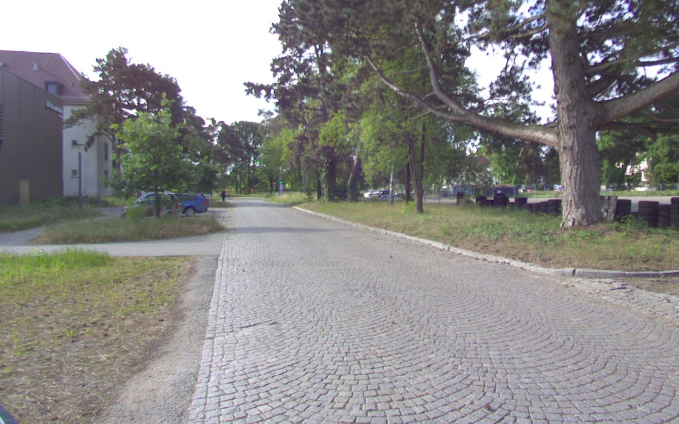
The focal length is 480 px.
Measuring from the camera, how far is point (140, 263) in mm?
10361

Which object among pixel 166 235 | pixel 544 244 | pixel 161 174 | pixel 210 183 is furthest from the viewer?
pixel 210 183

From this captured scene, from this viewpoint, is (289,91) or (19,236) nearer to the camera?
(19,236)

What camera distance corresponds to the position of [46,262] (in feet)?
34.0

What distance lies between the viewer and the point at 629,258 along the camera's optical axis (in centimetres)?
805

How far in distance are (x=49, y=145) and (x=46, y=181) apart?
3.25 meters

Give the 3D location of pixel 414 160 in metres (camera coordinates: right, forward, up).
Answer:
(3.73, 23.10, 2.46)

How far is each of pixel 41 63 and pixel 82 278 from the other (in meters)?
66.9

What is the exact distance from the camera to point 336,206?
3287 centimetres

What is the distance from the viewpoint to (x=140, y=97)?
202 ft

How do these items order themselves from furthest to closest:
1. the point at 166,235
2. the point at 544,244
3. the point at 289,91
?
the point at 289,91 → the point at 166,235 → the point at 544,244

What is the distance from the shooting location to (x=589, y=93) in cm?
1152

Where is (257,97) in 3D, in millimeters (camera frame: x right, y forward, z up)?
(-6587, 38881, 9113)

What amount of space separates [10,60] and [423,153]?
62.4 m

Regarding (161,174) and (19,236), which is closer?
(19,236)

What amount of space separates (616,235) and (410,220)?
8.77 m

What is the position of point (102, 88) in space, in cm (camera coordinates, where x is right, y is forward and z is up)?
(-2576, 5367, 1325)

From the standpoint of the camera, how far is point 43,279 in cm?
844

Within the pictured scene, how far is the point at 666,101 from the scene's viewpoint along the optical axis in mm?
13303

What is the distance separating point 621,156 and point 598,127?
6754mm

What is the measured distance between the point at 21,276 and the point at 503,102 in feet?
53.3

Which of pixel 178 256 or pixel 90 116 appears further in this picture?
pixel 90 116

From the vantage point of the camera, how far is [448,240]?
1283cm
